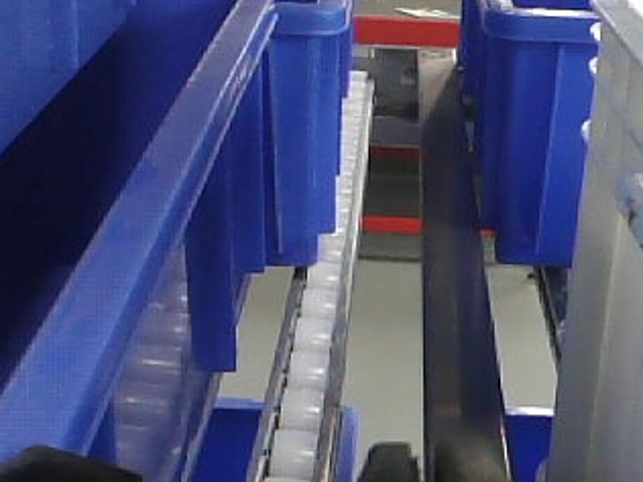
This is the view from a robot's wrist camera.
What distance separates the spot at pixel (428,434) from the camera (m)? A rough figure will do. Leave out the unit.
0.46
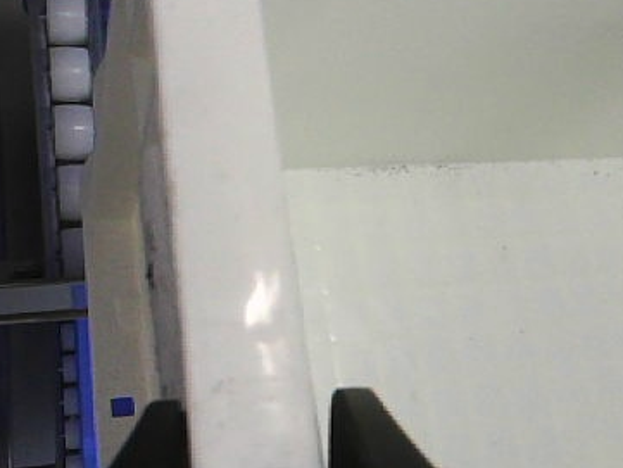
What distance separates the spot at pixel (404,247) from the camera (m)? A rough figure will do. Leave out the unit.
0.35
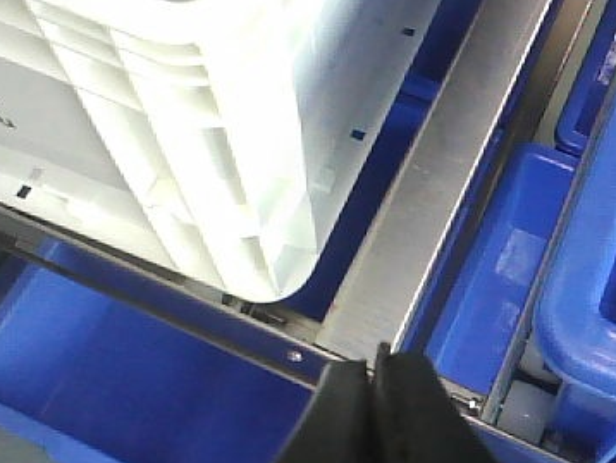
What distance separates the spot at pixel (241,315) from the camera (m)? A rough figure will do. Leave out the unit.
0.41
